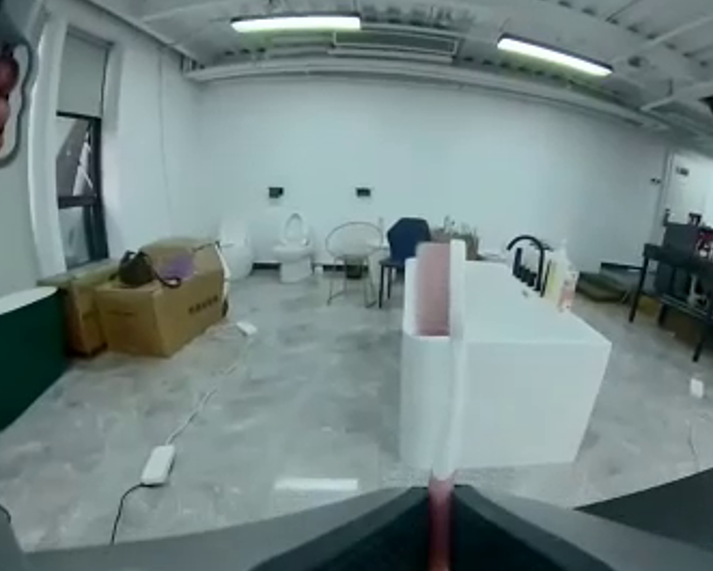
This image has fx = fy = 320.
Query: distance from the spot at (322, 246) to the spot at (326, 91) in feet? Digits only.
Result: 6.7
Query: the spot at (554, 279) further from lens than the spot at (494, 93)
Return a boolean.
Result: False
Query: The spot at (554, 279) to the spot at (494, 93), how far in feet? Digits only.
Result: 12.1
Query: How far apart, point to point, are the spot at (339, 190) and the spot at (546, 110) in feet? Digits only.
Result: 9.9
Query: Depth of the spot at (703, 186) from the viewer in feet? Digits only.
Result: 11.2
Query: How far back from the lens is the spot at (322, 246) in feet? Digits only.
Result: 15.2
